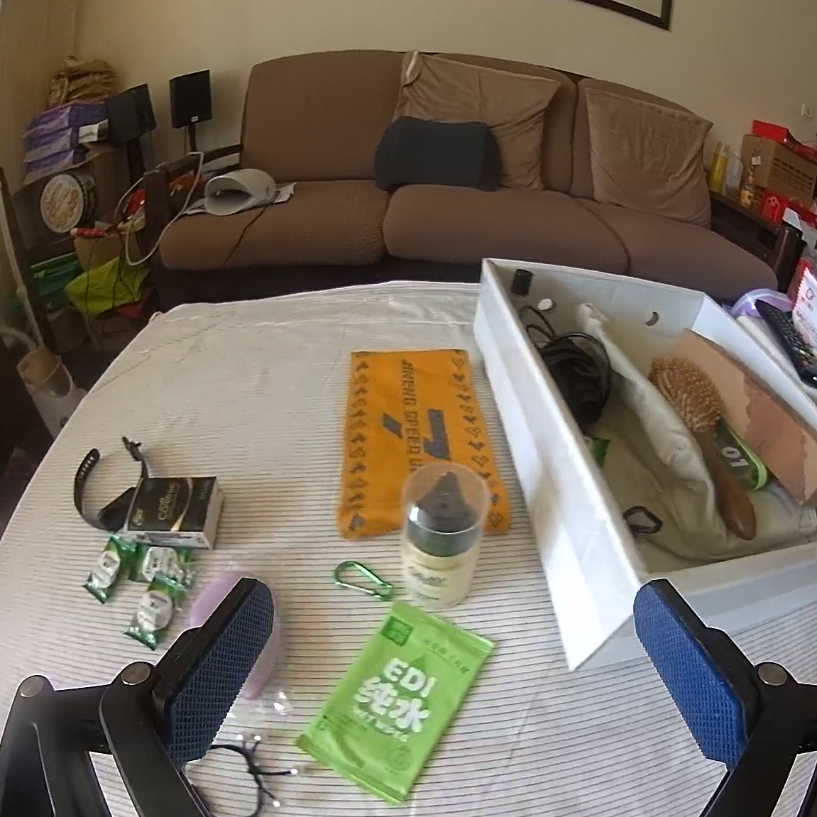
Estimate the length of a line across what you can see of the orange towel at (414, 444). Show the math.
Physical size ≈ 12.8 cm
Edge pixels: (343, 446), (491, 442)
Size in the image = √((491 - 343)² + (446 - 442)²) = 148 px
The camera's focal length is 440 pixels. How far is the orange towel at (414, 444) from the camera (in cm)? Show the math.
Distance from the camera = focal length · physical size / size in the image = 440 · 12.8 / 148 = 38.1 cm
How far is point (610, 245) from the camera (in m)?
1.02
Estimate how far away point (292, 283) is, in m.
0.99
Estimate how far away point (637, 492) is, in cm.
33.6
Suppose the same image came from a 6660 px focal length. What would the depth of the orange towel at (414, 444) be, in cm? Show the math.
Distance from the camera = focal length · physical size / size in the image = 6660 · 12.8 / 148 = 576.0 cm
